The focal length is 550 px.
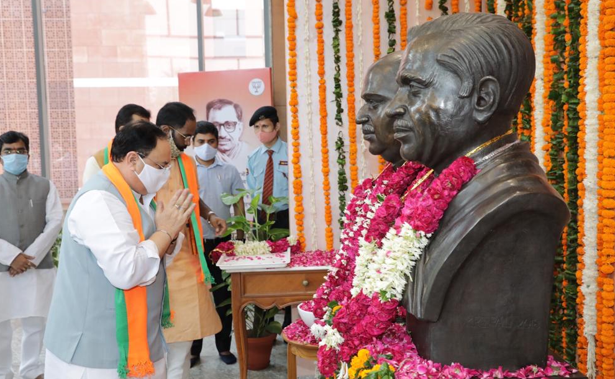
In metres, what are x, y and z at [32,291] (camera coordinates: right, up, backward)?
(-2.12, -0.79, -4.26)

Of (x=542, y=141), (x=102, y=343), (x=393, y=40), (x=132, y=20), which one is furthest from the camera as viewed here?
(x=132, y=20)

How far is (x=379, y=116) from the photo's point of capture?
1.96m

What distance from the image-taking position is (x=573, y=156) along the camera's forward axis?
2.63m

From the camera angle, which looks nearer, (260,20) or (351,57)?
(351,57)

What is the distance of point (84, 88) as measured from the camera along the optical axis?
7.34 metres

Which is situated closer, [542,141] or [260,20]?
[542,141]

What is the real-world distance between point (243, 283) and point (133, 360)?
1416 millimetres

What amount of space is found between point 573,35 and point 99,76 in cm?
628

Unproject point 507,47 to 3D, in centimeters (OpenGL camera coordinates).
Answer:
(51, 36, -142)

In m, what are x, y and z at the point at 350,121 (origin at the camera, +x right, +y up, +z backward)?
(0.31, 0.50, -4.02)

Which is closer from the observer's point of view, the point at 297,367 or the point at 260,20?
the point at 297,367

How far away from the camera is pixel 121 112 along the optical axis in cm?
361

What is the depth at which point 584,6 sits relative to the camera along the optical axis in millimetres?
2438

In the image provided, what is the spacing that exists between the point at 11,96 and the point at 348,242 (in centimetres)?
672

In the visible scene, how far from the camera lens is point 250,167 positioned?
5.60m

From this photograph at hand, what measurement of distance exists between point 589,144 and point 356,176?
1.84 meters

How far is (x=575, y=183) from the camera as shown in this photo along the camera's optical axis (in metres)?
2.63

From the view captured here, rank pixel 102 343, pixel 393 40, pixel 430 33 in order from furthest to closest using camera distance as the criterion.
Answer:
1. pixel 393 40
2. pixel 102 343
3. pixel 430 33

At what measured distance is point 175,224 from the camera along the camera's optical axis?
7.87 ft

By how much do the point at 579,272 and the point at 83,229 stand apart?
7.07 feet

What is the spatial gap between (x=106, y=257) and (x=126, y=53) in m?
5.91

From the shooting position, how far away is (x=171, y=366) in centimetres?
330
